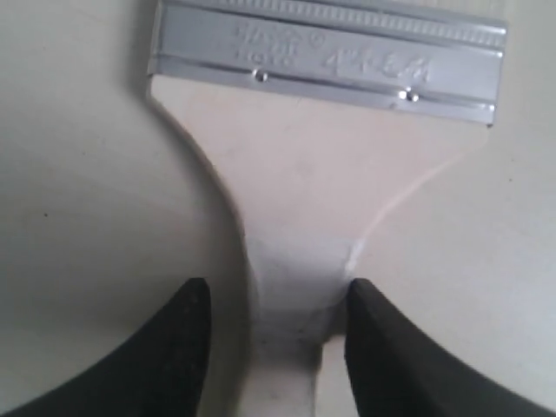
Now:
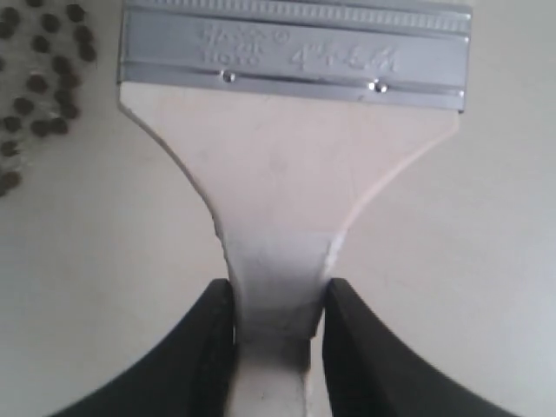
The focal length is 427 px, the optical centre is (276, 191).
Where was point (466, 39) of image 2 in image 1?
moved
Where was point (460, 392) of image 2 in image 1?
on the gripper
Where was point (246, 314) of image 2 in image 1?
moved
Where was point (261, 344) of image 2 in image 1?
moved
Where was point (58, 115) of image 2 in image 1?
out of view
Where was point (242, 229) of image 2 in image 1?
moved
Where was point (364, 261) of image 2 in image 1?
hidden
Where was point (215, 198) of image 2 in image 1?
moved
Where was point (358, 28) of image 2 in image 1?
moved
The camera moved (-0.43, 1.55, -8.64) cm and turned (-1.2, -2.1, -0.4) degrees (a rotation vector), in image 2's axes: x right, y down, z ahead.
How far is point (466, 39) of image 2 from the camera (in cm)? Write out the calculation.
Same point in image 1: it moved, so can't triangulate
Depth by eye ≈ 9.5 cm
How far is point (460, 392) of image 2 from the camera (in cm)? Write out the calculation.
Same point in image 1: it moves with the camera, so can't triangulate
Depth by eye ≈ 6.9 cm
